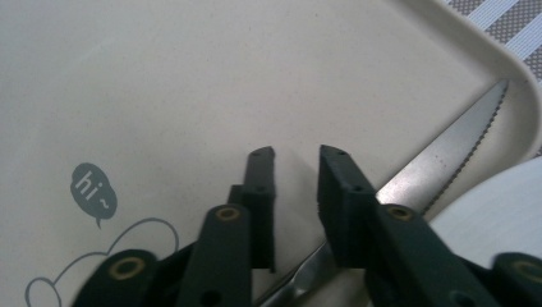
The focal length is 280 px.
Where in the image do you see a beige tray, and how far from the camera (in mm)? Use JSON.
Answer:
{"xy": [193, 96], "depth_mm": 136}

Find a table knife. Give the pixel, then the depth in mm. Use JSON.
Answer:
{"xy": [449, 146], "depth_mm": 119}

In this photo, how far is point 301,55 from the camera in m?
0.137

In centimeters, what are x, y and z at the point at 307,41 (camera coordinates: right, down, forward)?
(1.8, -5.5, 13.8)

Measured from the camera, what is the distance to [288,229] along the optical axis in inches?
4.65

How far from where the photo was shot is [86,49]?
0.147m

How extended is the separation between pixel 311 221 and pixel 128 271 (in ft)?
0.254

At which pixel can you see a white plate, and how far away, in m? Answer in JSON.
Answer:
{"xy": [499, 218], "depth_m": 0.086}

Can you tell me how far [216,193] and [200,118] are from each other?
1.46 inches

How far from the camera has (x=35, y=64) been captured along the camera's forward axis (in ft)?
0.490

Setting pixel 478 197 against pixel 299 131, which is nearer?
pixel 478 197

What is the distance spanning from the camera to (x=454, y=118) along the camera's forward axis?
0.124 meters

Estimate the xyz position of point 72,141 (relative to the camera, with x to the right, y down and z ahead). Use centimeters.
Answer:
(-9.8, -0.6, 13.6)

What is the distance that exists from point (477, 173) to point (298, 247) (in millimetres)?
81

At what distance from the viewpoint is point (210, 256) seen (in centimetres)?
5.7

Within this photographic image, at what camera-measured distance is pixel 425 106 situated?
0.126 meters

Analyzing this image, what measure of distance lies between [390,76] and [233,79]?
0.246ft

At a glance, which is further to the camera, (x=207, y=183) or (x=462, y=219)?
(x=207, y=183)

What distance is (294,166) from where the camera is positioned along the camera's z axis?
0.124 metres

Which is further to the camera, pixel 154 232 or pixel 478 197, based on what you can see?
pixel 154 232
